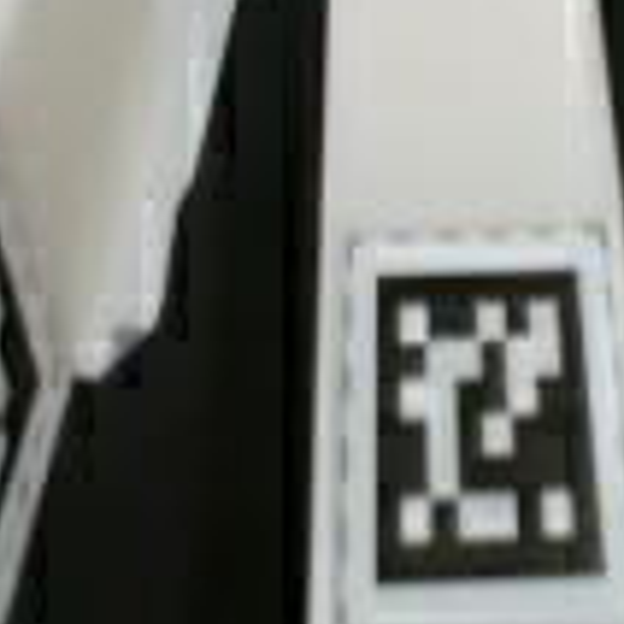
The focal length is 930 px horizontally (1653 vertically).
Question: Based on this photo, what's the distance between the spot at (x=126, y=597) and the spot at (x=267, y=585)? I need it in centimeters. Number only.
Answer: 1.7

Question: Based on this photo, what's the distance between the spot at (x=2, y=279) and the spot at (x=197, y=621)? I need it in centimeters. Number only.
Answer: 3.1

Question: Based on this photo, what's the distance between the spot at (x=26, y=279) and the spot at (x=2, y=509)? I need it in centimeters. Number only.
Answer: 1.5

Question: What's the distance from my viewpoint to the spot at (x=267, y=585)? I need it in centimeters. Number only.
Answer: 11.3

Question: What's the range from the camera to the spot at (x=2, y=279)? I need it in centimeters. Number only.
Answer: 10.9

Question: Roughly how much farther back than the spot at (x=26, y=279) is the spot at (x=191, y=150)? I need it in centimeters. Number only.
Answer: 2.8

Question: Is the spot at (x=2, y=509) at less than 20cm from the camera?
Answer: yes

